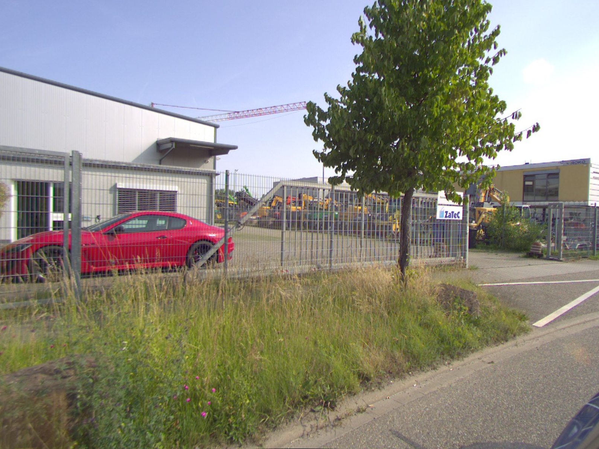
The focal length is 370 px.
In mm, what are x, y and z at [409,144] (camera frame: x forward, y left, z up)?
(5030, -1491, 1045)

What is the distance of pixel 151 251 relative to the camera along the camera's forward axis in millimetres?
8028

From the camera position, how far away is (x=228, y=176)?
663 centimetres

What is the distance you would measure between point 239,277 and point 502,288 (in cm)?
557

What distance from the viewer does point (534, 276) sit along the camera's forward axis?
986 cm

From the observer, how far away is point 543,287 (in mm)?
8342

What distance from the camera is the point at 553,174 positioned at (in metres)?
44.8

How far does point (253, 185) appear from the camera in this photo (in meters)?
6.90

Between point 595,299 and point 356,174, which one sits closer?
point 356,174

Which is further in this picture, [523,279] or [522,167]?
[522,167]

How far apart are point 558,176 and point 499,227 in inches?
1100

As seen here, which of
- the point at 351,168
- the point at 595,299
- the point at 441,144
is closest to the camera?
the point at 441,144

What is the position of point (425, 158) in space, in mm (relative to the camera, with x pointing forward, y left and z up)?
(5077, -1728, 869)

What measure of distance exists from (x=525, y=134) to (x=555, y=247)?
15.3 m

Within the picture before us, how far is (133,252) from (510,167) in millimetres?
47552

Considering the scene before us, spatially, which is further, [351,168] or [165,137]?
[165,137]

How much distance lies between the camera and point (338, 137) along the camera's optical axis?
5.18m

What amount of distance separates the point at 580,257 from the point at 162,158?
2462cm

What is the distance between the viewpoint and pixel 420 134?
4991 millimetres

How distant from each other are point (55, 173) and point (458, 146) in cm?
1323

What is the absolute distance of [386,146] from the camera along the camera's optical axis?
16.5 ft

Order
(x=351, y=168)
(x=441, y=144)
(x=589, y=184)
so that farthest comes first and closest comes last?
(x=589, y=184) → (x=351, y=168) → (x=441, y=144)

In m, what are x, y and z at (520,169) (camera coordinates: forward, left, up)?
(43.87, -26.07, 6.23)
